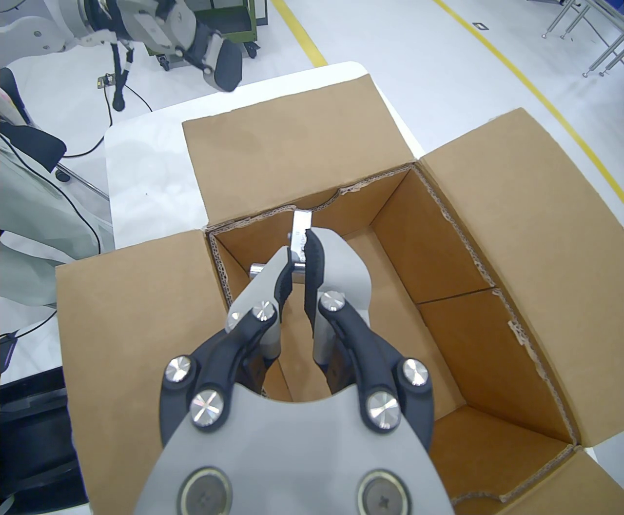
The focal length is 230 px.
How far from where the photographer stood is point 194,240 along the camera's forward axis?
0.207m

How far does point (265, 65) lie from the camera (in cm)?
132.7

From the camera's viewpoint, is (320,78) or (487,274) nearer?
(487,274)

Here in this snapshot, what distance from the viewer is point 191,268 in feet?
0.648

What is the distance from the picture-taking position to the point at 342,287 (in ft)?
0.327

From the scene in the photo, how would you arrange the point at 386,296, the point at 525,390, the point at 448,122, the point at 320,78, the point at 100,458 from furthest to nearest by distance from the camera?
the point at 448,122 → the point at 320,78 → the point at 386,296 → the point at 525,390 → the point at 100,458

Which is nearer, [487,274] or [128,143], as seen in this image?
[487,274]

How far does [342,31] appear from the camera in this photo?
4.802 ft

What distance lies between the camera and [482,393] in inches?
10.04

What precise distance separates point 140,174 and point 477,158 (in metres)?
0.505

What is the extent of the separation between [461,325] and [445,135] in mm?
1343

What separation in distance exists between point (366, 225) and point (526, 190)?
0.202 m

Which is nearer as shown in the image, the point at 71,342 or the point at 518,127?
the point at 71,342

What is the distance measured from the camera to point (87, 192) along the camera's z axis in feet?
3.301

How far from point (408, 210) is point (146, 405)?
0.308 m

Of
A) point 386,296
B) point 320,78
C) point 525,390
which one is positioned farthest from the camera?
point 320,78

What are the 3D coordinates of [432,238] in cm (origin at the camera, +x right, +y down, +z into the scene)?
(14.2, -1.3, 25.5)

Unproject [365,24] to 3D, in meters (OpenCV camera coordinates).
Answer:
(0.429, -1.564, 1.504)

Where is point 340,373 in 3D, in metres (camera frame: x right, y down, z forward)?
(0.012, 0.043, 0.080)

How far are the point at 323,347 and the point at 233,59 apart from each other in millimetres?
342

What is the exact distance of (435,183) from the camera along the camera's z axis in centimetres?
22.9

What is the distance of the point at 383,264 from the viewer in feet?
1.197

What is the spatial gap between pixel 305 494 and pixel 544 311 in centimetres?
24.9
